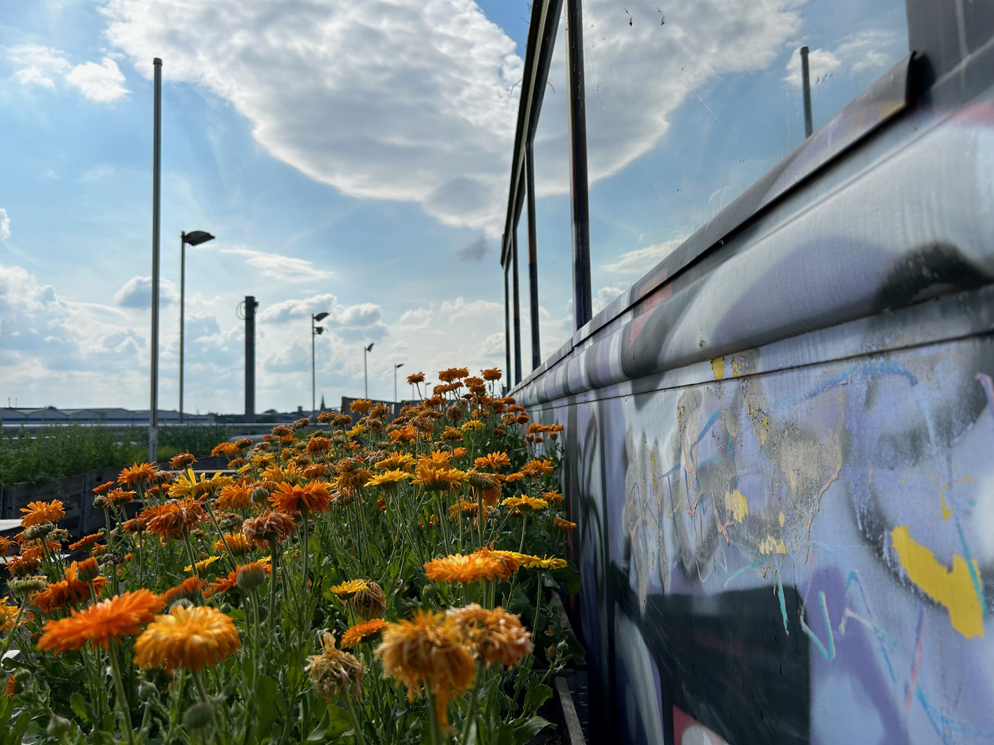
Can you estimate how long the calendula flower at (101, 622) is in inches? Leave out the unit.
2.8
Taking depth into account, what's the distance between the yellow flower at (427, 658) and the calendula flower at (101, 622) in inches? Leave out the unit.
8.0
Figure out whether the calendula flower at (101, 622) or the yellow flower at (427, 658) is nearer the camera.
yellow flower
